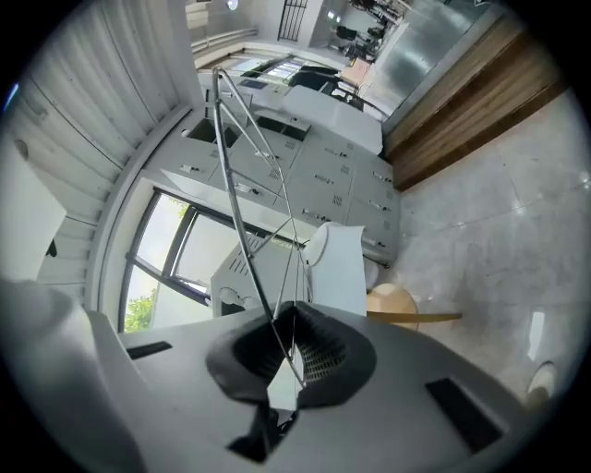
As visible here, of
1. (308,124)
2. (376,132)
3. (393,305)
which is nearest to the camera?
(393,305)

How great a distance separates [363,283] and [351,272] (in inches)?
1.79

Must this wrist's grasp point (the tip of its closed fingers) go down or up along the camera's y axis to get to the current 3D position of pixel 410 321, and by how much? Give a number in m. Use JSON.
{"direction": "down", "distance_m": 0.252}

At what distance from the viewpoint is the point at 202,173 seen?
2.507 feet

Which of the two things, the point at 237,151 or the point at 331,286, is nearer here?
the point at 331,286

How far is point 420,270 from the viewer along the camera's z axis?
0.67 metres

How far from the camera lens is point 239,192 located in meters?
0.79

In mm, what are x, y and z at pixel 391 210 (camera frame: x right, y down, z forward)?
(779, -194, 978)

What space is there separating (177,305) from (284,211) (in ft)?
5.20

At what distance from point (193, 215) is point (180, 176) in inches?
29.19

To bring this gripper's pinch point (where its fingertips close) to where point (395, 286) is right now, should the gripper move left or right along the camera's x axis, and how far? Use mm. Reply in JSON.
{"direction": "right", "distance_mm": 485}

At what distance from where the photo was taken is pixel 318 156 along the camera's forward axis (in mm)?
941

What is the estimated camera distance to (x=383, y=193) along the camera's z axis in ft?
3.26

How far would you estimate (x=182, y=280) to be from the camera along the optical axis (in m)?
1.27

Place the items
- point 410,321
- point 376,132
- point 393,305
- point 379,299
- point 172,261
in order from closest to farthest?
point 410,321 < point 393,305 < point 379,299 < point 376,132 < point 172,261

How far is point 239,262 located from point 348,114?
1.57 metres

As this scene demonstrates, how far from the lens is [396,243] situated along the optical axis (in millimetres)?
927

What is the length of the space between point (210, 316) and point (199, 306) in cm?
16.1

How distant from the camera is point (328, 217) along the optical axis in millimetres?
860

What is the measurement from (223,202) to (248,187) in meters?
0.33

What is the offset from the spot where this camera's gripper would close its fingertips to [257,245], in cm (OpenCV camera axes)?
(-12.4, -1.5, 37.1)

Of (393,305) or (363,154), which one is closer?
(393,305)

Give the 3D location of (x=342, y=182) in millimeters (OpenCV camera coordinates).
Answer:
(338, -370, 934)

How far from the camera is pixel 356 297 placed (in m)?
0.22

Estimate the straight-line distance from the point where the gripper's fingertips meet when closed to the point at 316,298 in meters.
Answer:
0.28

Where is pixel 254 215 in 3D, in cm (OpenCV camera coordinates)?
(-31.4, -14.5, 105.8)
